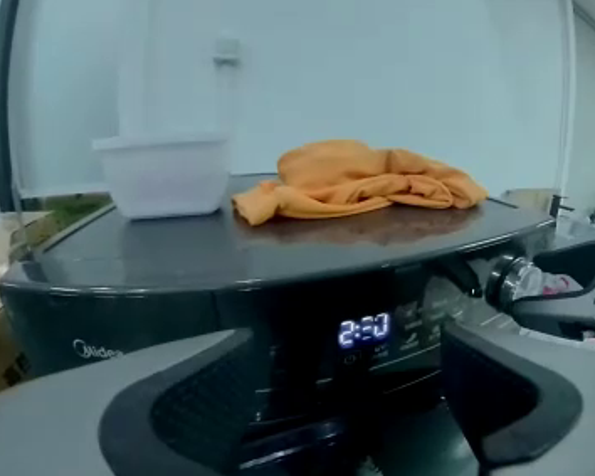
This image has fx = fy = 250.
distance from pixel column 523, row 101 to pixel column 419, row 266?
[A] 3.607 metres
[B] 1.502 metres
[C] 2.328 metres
[B]
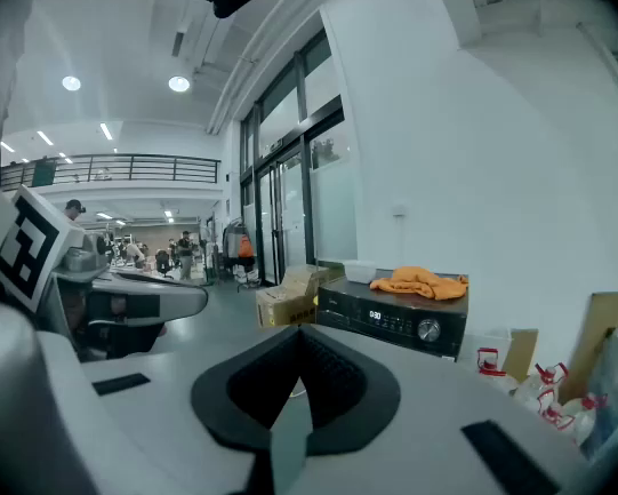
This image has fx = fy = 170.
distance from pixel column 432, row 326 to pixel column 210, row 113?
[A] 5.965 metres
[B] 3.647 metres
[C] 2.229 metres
[A]
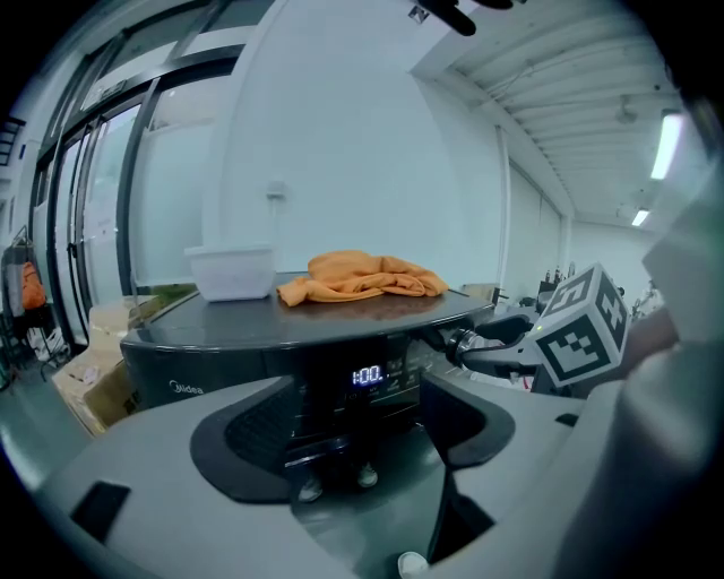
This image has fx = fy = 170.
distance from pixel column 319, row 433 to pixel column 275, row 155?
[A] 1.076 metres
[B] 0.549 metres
[A]
